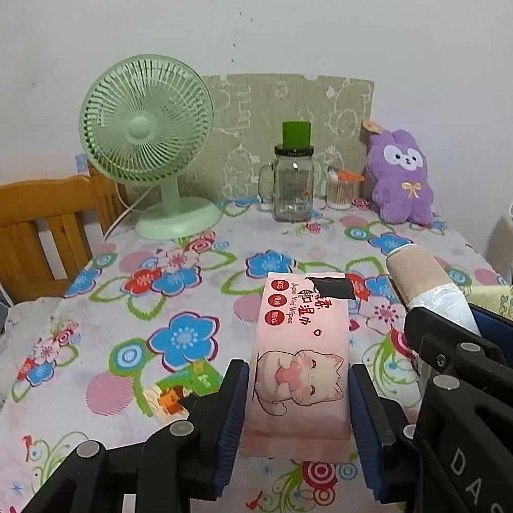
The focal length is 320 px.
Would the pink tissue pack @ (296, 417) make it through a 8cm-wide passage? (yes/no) yes
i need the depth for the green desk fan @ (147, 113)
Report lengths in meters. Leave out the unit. 0.369
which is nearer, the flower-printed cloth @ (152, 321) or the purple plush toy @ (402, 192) flower-printed cloth
